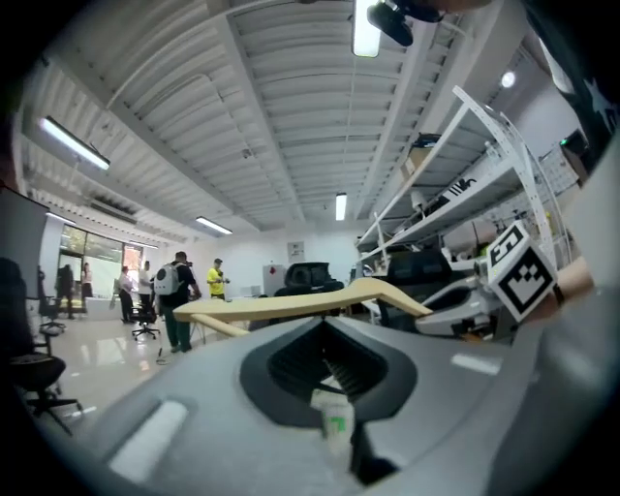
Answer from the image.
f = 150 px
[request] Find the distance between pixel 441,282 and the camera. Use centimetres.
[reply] 59.4 cm or so.
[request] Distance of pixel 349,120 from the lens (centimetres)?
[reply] 139.7 cm, roughly.
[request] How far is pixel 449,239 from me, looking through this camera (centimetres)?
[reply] Somewhere near 225.5 cm.
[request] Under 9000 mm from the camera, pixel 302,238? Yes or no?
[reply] yes
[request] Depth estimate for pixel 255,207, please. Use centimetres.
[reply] It's 318.9 cm away.
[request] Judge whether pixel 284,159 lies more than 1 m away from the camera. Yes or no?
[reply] yes
